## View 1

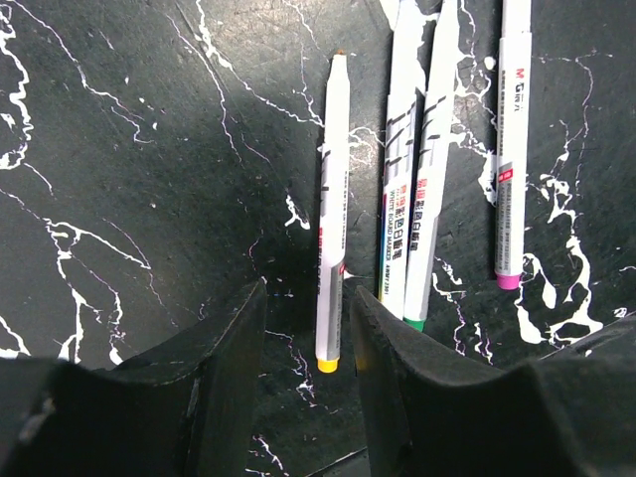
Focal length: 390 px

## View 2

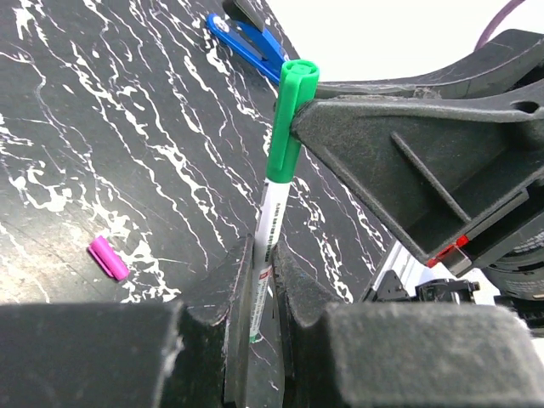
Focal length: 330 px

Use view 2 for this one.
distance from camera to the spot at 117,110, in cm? 34.3 centimeters
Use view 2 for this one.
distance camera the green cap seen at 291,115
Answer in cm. 10.7 centimeters
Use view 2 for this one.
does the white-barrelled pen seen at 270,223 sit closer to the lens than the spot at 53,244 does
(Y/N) Y
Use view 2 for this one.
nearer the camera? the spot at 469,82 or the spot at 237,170 The spot at 469,82
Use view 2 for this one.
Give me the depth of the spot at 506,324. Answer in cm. 3.3 centimeters
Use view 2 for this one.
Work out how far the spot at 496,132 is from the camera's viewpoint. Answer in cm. 12.1 centimeters
